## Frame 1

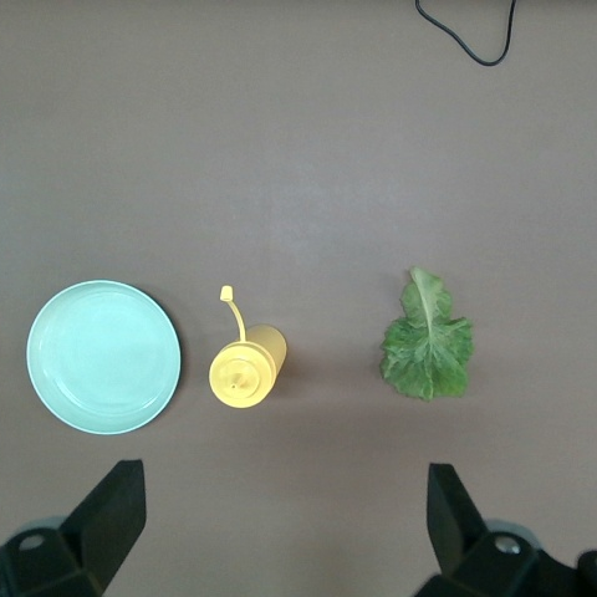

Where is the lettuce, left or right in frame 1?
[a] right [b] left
[a]
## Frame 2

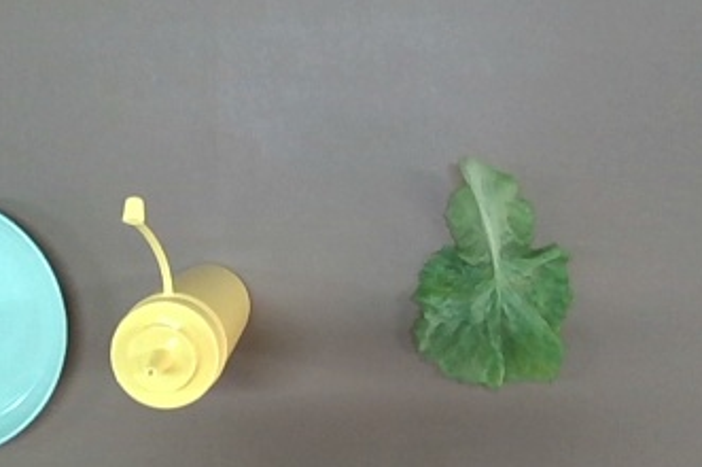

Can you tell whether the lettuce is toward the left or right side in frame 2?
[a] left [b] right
[b]
